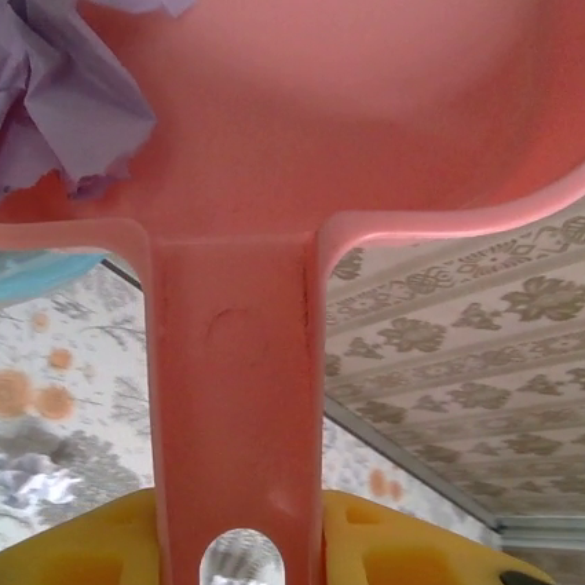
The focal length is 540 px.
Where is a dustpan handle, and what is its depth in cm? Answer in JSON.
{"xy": [234, 306], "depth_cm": 7.4}
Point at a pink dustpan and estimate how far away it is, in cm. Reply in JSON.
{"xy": [339, 119], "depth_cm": 11.0}
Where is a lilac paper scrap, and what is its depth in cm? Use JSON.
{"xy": [4, 92], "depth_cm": 10.5}
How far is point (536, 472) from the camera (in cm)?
76.0
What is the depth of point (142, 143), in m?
0.11
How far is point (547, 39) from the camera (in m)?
0.10
